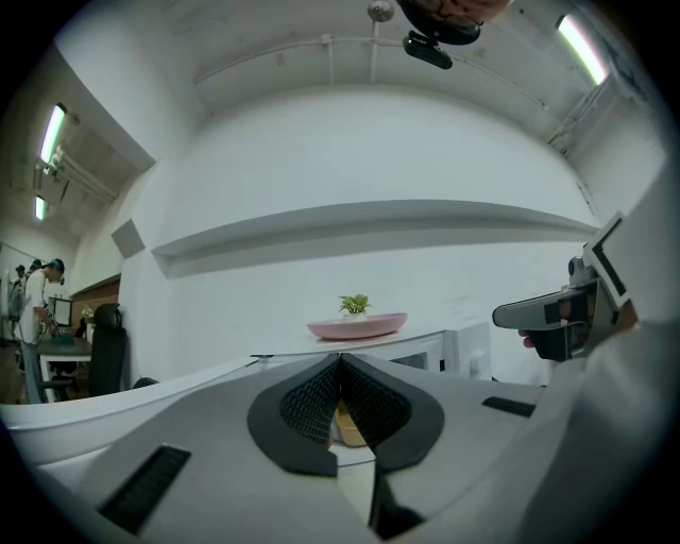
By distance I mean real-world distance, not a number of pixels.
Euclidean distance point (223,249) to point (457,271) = 1.232 m
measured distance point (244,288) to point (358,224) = 0.639 m
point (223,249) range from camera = 0.768 m
